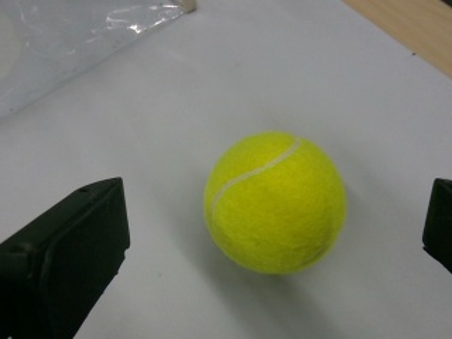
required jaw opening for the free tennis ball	6.1 centimeters
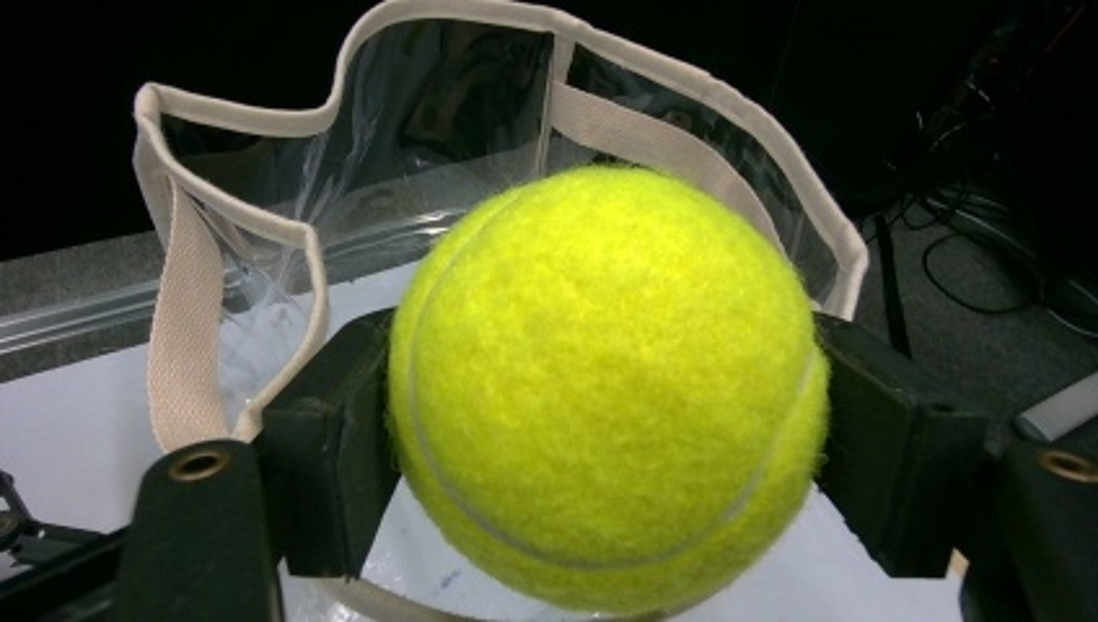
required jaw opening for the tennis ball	6.2 centimeters
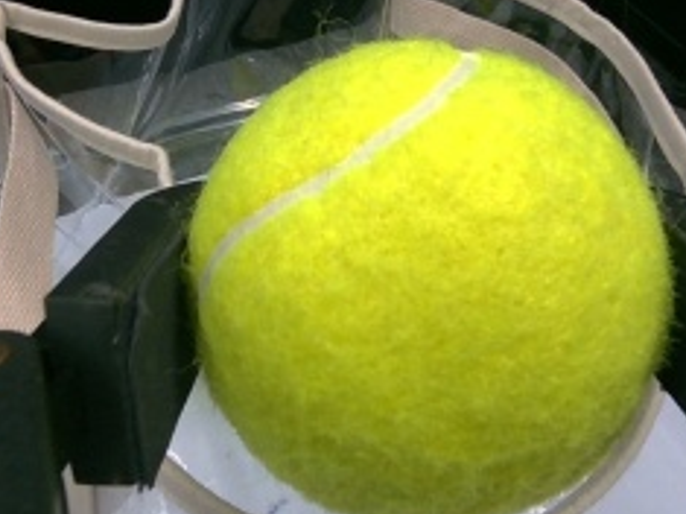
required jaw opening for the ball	5.8 centimeters
